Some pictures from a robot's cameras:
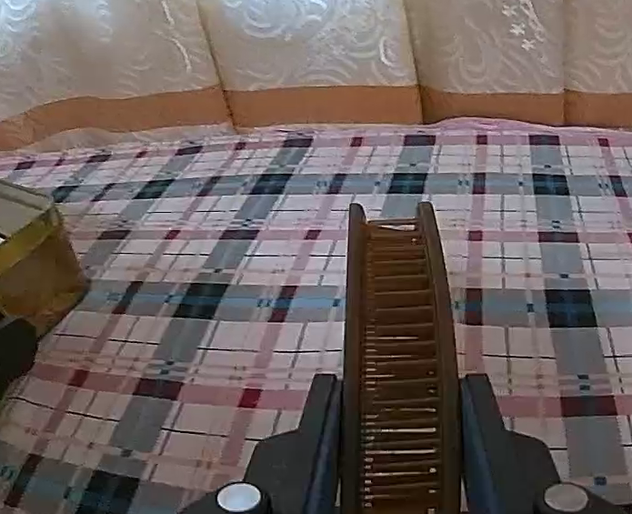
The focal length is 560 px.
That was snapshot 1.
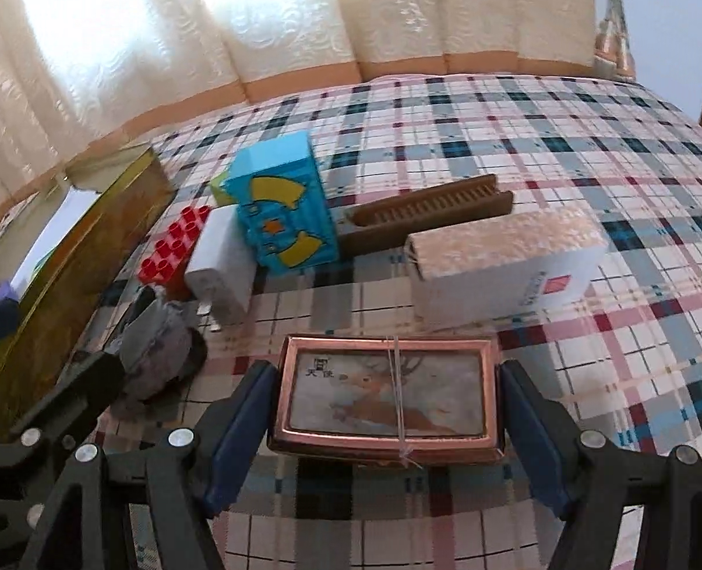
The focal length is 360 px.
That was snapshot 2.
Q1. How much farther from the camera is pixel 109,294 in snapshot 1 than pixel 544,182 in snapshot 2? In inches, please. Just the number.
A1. 2.9

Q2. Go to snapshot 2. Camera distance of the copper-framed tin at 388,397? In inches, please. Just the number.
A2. 4.2

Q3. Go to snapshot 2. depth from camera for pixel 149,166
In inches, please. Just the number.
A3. 9.7

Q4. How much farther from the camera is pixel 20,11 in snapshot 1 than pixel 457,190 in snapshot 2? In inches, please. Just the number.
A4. 8.9

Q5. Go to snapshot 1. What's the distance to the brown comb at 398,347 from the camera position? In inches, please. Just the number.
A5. 4.8

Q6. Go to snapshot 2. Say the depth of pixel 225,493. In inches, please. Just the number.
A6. 2.8

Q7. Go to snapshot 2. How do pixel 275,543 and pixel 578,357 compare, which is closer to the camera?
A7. pixel 275,543

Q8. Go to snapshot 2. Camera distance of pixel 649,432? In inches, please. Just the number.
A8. 3.7

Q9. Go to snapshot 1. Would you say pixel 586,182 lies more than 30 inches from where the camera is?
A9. No.

